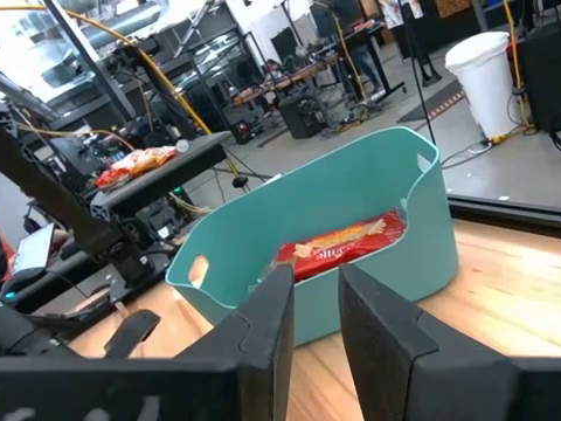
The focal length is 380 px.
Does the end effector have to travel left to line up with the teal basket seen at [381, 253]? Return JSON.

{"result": false}

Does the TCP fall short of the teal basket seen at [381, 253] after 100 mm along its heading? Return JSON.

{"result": true}

